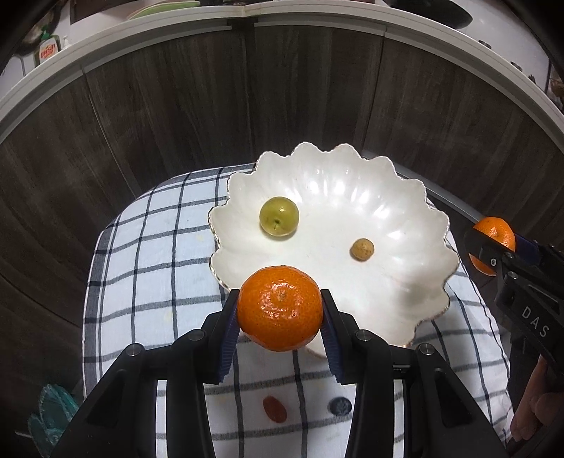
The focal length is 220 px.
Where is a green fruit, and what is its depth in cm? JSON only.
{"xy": [279, 217], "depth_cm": 24.6}
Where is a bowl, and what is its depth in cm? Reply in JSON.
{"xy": [347, 197], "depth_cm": 30.6}
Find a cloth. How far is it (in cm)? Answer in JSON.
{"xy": [153, 288], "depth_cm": 23.5}
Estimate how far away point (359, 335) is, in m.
0.07
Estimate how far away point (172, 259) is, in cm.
26.0
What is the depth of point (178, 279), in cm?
24.4
